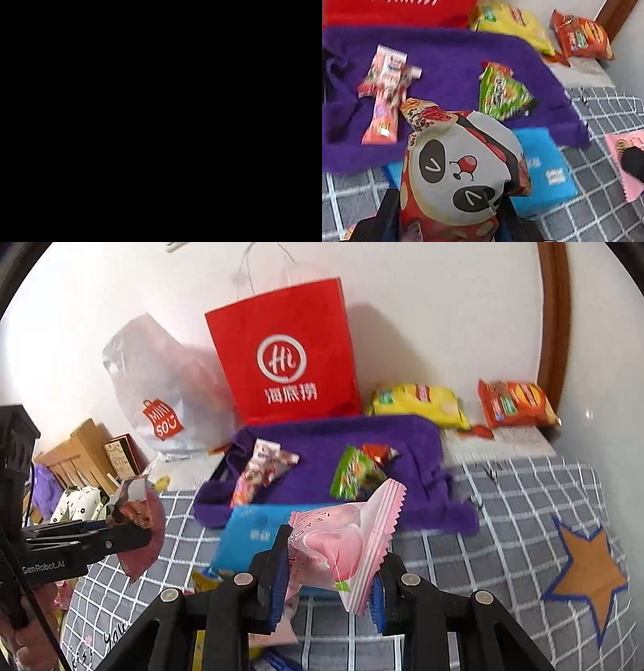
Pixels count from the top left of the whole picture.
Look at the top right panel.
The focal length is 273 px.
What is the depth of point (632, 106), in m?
0.512
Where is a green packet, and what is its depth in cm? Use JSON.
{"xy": [502, 94], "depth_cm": 34.2}
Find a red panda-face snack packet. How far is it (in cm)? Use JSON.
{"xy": [460, 174], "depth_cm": 9.2}
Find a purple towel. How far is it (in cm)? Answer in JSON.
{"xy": [451, 59], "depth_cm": 41.1}
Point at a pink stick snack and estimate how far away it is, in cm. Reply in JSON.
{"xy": [387, 94], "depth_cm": 28.5}
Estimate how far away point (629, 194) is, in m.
0.152
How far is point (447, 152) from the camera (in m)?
0.096
